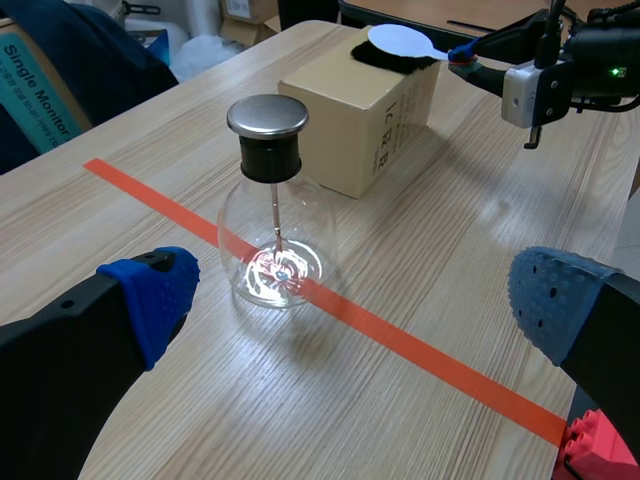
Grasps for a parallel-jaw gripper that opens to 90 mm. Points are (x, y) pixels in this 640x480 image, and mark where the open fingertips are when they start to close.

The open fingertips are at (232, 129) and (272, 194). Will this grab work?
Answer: Yes

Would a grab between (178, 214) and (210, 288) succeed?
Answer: No

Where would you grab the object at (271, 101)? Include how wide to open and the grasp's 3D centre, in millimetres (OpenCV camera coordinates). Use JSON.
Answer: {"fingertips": [[224, 170], [319, 140]], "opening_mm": 66, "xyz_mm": [-32, -60, 255]}

